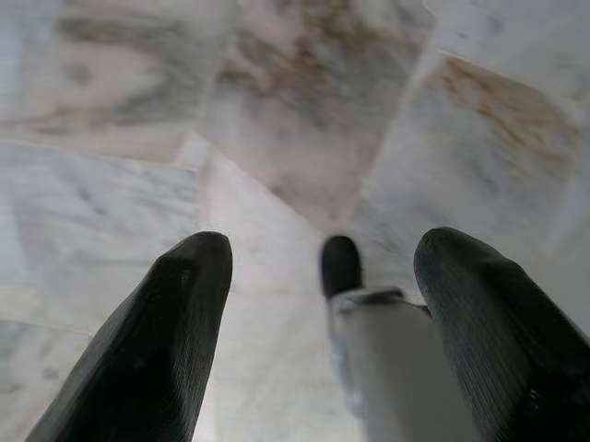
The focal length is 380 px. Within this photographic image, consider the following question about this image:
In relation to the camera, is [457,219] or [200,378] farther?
[457,219]

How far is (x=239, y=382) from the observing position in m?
0.675

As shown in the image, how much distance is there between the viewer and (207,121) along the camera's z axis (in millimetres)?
670

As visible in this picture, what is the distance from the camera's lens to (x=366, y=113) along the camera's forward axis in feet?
2.168

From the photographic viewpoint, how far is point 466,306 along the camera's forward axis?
76mm

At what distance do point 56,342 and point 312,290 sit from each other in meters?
0.486

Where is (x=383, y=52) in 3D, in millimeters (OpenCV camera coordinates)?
(149, -304, 661)

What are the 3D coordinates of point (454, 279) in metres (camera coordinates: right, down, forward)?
(0.034, 0.012, 0.081)

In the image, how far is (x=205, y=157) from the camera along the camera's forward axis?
0.670 metres

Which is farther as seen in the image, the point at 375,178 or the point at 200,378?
the point at 375,178

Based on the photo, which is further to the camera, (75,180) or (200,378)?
(75,180)

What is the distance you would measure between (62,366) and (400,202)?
27.16 inches

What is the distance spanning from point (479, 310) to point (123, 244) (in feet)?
2.312

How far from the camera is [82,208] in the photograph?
681 mm

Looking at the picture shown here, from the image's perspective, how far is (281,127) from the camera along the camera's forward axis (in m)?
0.665

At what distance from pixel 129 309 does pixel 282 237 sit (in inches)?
23.81

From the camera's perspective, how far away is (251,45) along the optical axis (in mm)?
668

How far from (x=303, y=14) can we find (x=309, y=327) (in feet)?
1.841

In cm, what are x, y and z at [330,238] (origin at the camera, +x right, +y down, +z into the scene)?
(5.5, 2.7, 66.1)

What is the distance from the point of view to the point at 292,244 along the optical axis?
0.666 m

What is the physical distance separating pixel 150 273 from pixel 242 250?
1.979 ft
